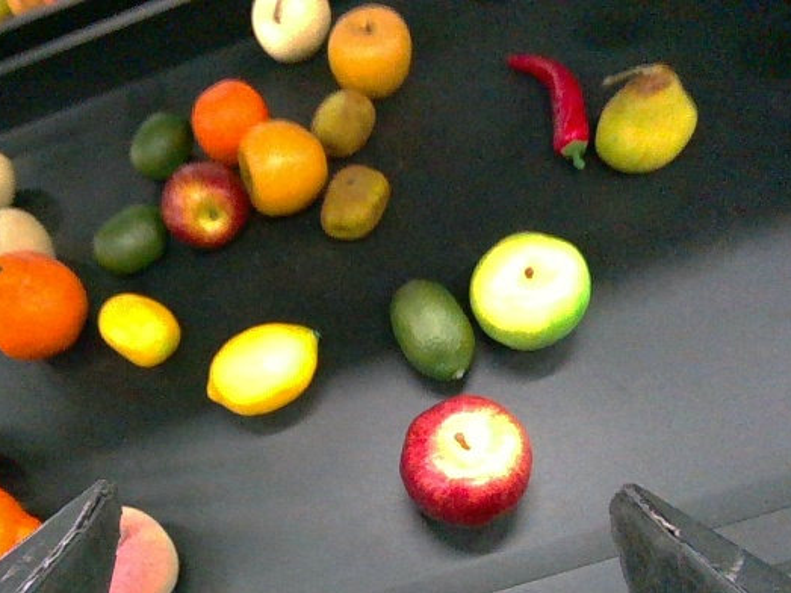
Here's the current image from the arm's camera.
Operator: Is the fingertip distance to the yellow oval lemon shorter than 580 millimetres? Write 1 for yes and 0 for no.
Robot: 1
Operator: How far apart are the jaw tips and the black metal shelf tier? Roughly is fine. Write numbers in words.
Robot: Four hundred twenty-five millimetres.
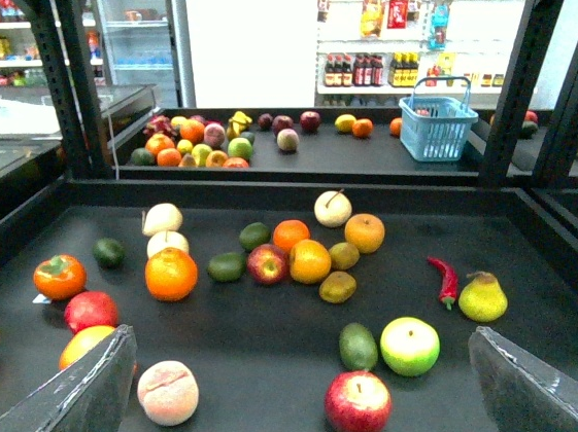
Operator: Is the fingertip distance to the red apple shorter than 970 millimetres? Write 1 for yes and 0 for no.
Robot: 1
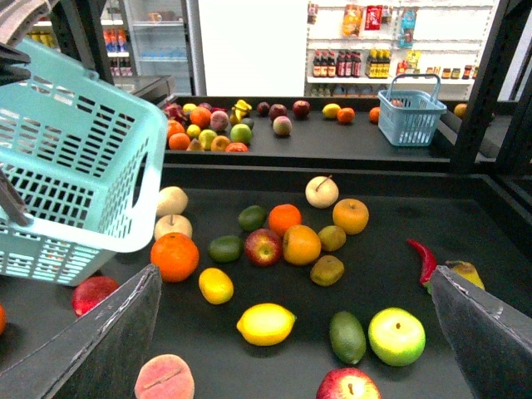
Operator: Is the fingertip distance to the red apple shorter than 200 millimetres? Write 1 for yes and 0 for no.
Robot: 0
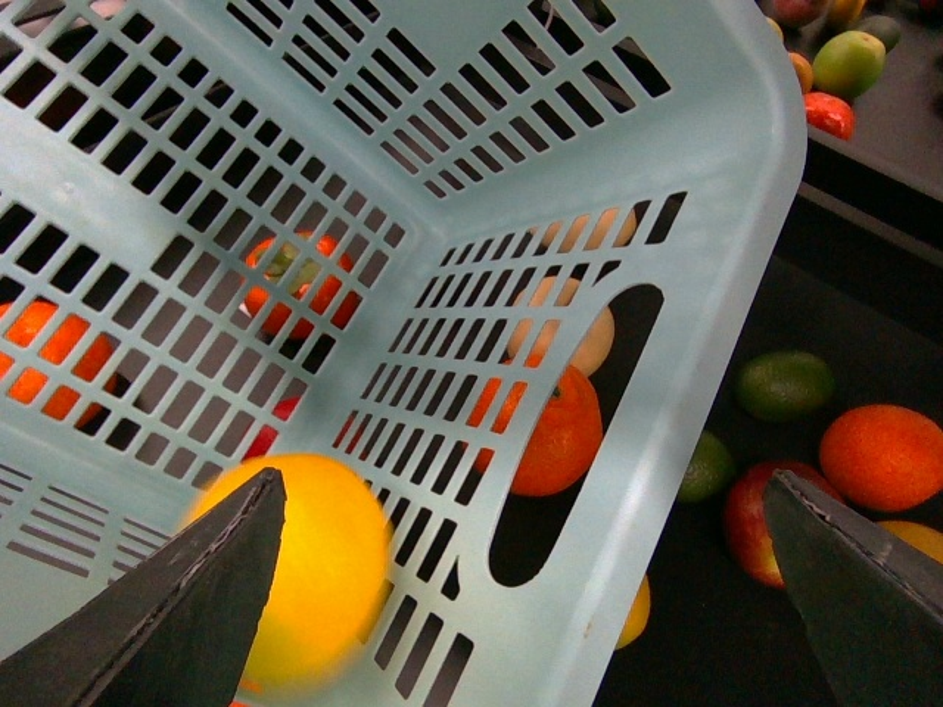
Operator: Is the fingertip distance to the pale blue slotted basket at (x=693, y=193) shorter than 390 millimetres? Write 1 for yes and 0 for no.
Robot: 1
